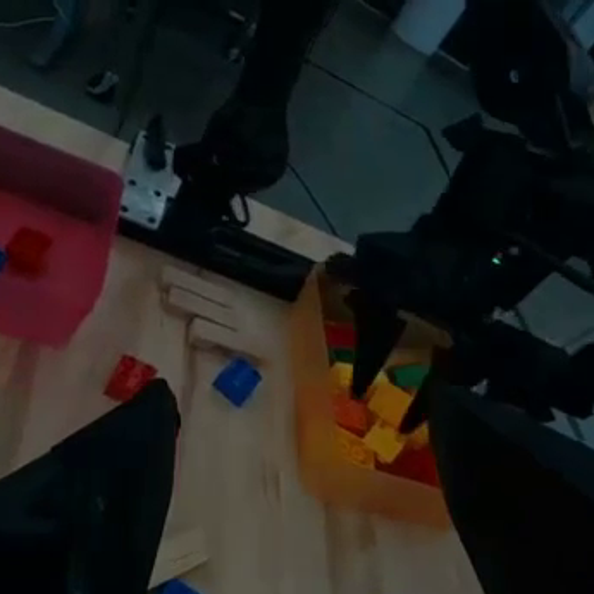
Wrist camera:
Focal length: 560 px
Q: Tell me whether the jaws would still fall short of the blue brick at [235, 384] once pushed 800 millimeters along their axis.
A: no
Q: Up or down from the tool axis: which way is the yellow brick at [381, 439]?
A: down
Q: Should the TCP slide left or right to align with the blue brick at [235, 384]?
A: left
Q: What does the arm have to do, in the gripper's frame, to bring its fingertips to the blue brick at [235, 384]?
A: left 1.3 inches; down 6.9 inches; forward 13.9 inches
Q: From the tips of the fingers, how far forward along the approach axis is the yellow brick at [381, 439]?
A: 13.6 inches
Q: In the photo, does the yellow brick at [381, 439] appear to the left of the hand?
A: no
